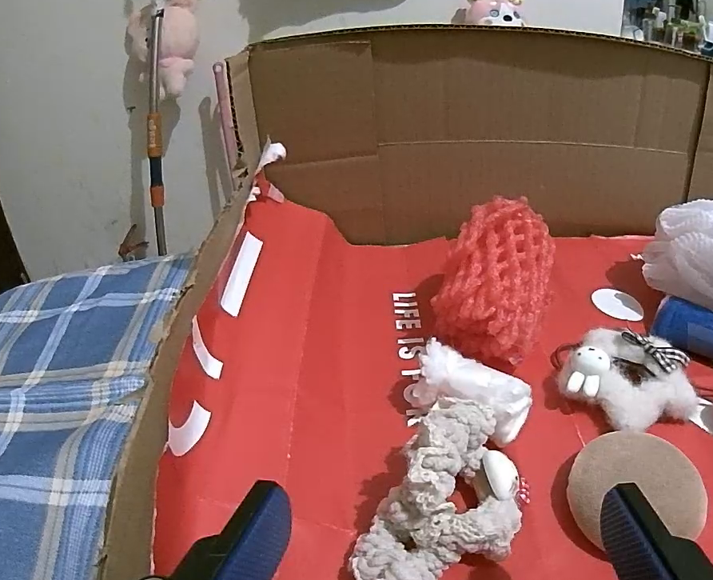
which one is more distant pixel x=177, y=214 or the cardboard box at x=527, y=114
Tell me briefly.
Answer:
Pixel x=177, y=214, by depth.
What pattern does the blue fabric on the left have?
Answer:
A plaid check pattern
Farther one, the fluffy white bunny charm at x=631, y=382 or pixel x=223, y=570? Tell me briefly.
Answer:
Farther: the fluffy white bunny charm at x=631, y=382
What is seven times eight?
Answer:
Fifty-six
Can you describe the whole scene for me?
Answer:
A gripper reaches over an open cardboard box lined with red paper that has white lettering and shapes on it. Inside are a netted red item, a crumpled white item, a cream scrunchie, a fluffy charm, a round tan disc and a blue object at the right edge. Outside the box there is some blue fabric on the left, and a pole and a pink plush toy by the pale wall.
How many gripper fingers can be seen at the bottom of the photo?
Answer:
Two
